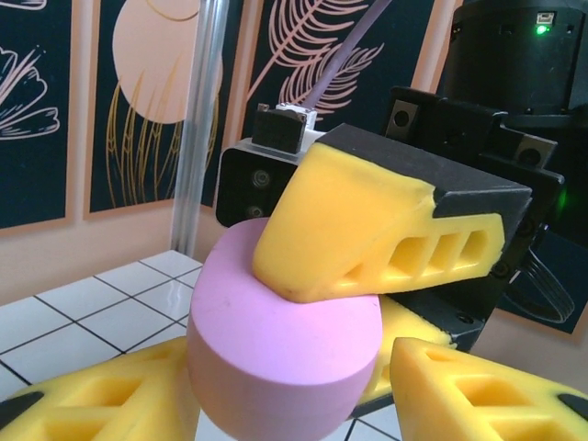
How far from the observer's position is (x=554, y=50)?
0.526ft

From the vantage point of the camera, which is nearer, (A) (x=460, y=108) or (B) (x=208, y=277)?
(B) (x=208, y=277)

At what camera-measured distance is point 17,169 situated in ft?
1.635

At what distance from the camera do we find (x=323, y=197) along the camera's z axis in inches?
3.10

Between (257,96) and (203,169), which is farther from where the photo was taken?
(203,169)

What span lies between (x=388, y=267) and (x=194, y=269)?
709 millimetres

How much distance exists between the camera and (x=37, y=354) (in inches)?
17.65

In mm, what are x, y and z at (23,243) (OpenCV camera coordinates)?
(-400, 30, 535)

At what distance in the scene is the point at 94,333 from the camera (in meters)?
0.506

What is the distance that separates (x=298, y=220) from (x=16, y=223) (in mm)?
594

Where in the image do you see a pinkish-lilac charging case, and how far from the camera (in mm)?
(286,341), 64 mm

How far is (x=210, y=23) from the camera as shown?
0.714 m

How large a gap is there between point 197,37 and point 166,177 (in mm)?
290

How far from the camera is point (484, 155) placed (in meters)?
0.117

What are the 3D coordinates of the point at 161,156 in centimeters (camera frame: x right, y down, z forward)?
(-26.5, -13.4, 73.4)

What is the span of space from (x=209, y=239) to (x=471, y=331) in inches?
30.00

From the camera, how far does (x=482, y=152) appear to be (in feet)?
0.391

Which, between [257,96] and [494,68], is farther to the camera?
[257,96]
